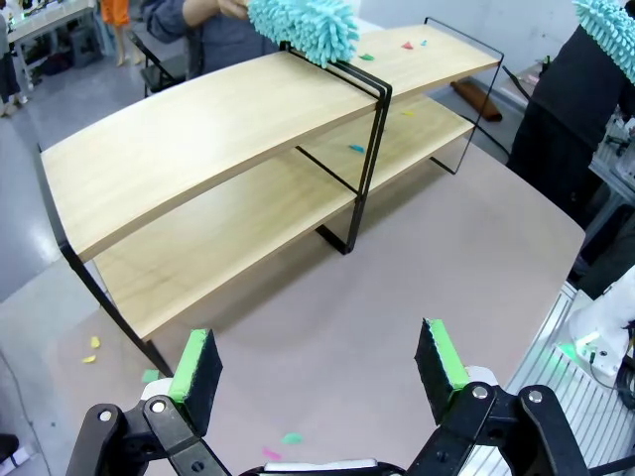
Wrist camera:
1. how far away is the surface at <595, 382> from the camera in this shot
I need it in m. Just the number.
0.691
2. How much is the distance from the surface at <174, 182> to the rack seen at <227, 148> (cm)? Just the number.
6.9
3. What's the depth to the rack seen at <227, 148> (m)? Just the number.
0.357
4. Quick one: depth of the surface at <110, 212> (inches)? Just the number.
11.7
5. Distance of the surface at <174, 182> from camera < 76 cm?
yes
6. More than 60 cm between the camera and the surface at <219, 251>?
no
